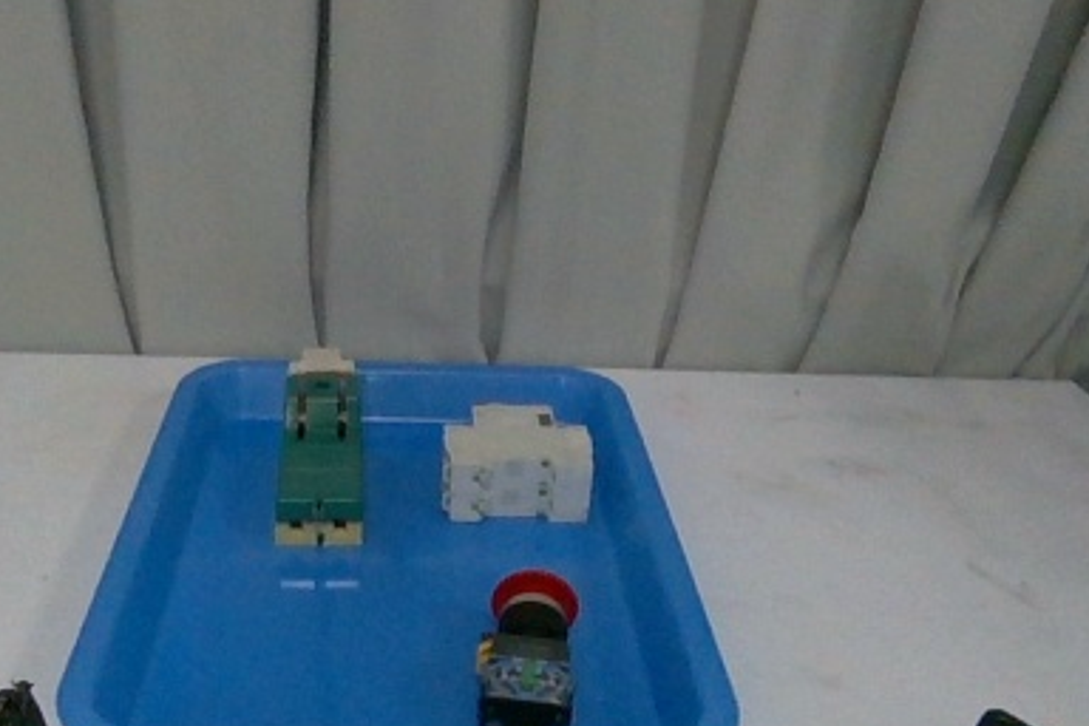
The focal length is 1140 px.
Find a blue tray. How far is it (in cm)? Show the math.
Location: (231, 650)
Opposite edges: (112, 561), (690, 574)
Size in the image = sqrt((690 - 112)**2 + (574 - 561)**2) = 578 px
Physical size ~ 26.0 cm
Depth = focal length * physical size / size in the image = 1140 * 26.0 / 578 = 51.3 cm
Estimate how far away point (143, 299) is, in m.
0.725
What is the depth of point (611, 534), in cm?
58.3
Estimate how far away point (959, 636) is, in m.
0.527
